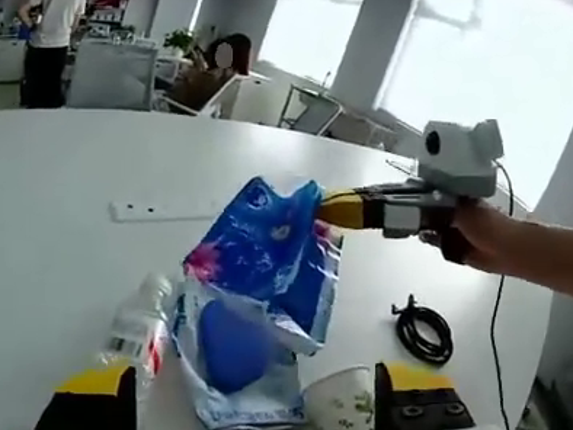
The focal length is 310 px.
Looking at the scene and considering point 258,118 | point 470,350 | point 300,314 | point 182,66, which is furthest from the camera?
point 258,118

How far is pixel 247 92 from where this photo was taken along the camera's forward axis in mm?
3362

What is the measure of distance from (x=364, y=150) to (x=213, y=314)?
132.2 centimetres

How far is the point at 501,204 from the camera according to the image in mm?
1913

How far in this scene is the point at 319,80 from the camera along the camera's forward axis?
343.8cm

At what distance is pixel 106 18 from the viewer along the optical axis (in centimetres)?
423.7

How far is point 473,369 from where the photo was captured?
0.39 metres

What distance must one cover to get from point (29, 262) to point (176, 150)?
47.2 cm

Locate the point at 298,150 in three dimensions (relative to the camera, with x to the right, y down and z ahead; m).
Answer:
(0.044, -0.221, 1.033)

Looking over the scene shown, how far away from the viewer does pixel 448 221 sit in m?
0.26

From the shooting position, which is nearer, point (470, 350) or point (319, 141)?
point (470, 350)

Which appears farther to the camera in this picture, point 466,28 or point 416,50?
point 416,50

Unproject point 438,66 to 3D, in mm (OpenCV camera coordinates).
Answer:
(1382, -1334, 2270)

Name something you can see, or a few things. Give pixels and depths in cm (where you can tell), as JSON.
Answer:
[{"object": "coiled black cable", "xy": [422, 330]}, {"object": "clear plastic bottle", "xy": [138, 330]}, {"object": "blue plastic pack", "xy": [255, 294], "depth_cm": 19.4}, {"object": "white power strip", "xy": [157, 209], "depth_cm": 46.2}, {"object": "paper cup", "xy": [339, 413], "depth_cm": 22.2}]

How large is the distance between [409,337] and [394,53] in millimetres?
2904

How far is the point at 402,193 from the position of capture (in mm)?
292

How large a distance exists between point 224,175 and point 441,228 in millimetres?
493

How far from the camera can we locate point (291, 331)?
185mm
